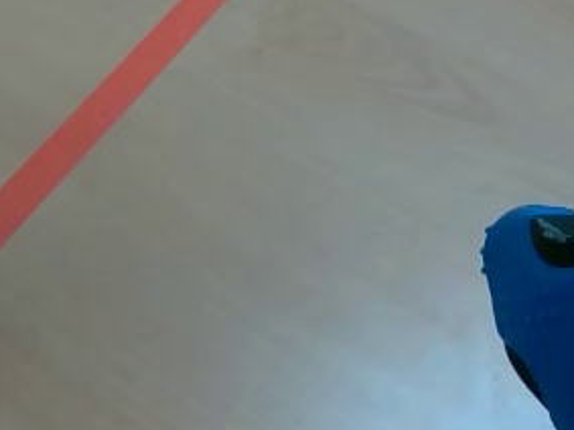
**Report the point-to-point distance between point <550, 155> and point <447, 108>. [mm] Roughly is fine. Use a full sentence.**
A straight line from point <550, 155> to point <447, 108> would be 54 mm long.

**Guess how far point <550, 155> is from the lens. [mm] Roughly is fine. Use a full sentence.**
From the viewpoint of this photo, point <550, 155> is 393 mm away.

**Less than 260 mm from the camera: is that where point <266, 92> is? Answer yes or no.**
No.

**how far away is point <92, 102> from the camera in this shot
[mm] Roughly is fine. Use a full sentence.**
The distance between the camera and point <92, 102> comes out to 378 mm.

